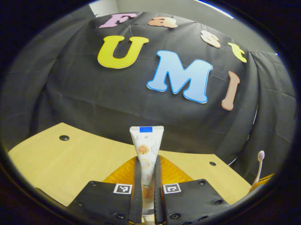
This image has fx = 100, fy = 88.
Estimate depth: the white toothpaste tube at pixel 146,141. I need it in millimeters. 108 mm
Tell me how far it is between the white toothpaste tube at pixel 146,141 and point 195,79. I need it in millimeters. 555 mm
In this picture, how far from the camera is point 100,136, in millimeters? 589 mm
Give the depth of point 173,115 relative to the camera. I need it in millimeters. 581 mm
